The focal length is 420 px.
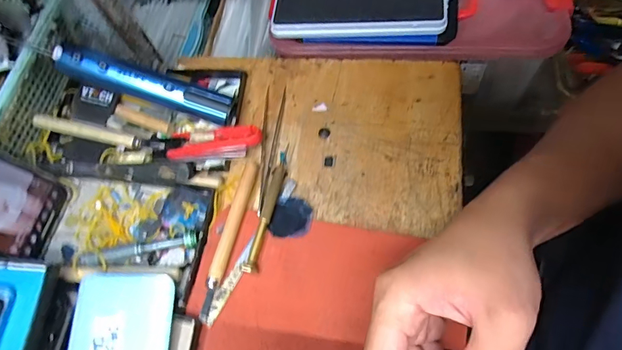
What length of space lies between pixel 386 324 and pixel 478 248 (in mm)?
65

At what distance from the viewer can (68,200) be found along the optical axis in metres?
0.373

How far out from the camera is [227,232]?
1.105 ft

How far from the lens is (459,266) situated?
22.1cm

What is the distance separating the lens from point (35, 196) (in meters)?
0.352

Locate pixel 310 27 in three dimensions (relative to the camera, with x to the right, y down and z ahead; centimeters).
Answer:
(-0.1, -15.3, 43.7)

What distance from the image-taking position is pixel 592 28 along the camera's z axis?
1.744 feet

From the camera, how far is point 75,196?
376 mm

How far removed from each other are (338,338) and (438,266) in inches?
4.38

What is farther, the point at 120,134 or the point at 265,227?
the point at 120,134

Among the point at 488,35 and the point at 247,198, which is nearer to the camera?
the point at 247,198

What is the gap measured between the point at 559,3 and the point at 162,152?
0.422m

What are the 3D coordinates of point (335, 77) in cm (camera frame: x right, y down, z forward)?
(2.3, -9.2, 39.7)

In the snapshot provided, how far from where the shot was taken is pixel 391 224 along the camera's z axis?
33.5 cm

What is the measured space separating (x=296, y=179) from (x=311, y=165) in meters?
0.019

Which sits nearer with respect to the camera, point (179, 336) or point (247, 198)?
point (179, 336)

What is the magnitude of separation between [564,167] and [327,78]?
0.212m

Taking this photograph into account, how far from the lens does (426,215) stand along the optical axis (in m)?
0.333

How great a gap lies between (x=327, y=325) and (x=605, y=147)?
231mm

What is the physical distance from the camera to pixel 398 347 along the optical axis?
8.56 inches

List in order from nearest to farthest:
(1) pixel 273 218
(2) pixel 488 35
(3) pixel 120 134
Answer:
1. (1) pixel 273 218
2. (3) pixel 120 134
3. (2) pixel 488 35

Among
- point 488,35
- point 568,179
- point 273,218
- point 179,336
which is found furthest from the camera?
point 488,35

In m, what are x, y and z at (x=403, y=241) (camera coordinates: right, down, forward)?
(0.071, 0.051, 0.323)
